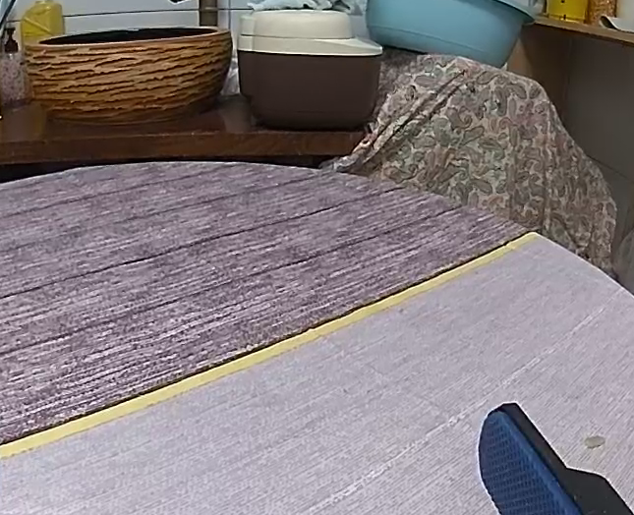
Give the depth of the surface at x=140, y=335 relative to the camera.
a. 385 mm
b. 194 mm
a. 385 mm
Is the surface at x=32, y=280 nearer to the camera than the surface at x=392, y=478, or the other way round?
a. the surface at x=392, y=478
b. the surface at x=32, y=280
a. the surface at x=392, y=478
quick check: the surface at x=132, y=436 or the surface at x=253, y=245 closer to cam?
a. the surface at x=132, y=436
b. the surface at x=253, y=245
a. the surface at x=132, y=436
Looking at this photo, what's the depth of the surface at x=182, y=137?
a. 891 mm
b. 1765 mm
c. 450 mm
a. 891 mm
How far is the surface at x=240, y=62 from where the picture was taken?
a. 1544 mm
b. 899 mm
b. 899 mm
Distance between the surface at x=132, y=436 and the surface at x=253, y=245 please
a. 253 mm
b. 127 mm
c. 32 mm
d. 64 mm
a. 253 mm
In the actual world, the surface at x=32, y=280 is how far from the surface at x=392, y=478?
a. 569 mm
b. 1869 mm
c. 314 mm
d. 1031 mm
c. 314 mm
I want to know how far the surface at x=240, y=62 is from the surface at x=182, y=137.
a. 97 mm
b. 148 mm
b. 148 mm
